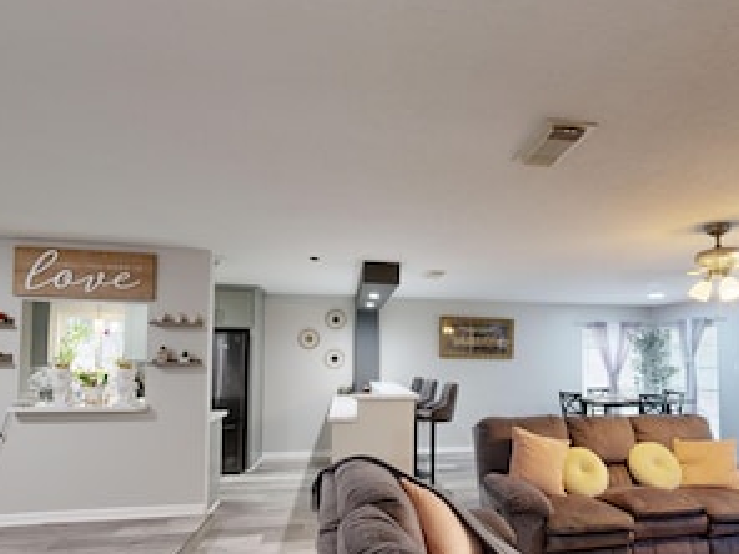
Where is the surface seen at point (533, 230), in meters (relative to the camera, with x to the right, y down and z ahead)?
(1.19, -0.30, 3.57)

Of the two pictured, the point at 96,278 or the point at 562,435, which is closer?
the point at 562,435

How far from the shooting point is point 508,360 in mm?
7483

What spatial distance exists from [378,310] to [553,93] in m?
5.64

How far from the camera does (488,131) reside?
213 centimetres

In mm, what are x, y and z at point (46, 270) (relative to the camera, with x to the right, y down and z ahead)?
(-2480, 9, 4425)

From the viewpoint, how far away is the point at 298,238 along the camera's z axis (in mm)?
4082

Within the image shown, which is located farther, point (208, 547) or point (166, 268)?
point (166, 268)

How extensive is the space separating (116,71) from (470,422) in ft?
21.5

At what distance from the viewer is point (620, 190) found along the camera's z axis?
2.72m

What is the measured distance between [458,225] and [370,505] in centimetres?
235

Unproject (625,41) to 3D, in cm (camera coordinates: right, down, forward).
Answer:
(76, -67, 151)

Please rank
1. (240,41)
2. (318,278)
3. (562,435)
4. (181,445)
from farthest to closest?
(318,278)
(181,445)
(562,435)
(240,41)

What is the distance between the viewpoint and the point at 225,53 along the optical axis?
1743mm

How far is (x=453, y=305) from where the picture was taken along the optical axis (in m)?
7.59

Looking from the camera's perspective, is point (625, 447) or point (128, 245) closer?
point (625, 447)

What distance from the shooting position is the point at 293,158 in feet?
8.29

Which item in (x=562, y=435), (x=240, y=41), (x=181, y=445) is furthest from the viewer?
(x=181, y=445)

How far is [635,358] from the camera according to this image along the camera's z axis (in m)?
7.55

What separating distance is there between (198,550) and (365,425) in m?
1.43

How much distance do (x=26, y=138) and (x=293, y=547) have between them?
2.84 m

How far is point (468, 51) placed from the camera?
5.33 feet

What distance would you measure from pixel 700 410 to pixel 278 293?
20.6 feet
